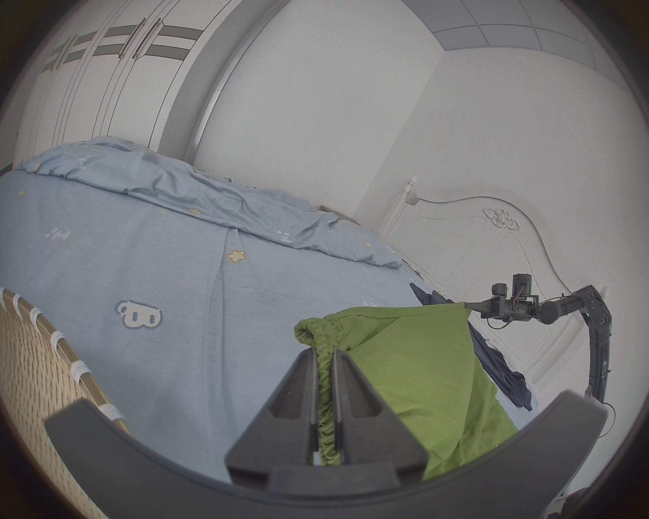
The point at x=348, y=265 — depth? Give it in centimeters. 55.9
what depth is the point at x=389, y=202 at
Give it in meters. 1.412
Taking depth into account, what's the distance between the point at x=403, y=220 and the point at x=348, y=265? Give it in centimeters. 88.7
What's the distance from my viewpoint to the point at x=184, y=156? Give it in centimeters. 93.0
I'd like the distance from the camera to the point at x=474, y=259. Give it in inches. 30.5
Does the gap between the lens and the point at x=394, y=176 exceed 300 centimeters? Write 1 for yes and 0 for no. 0
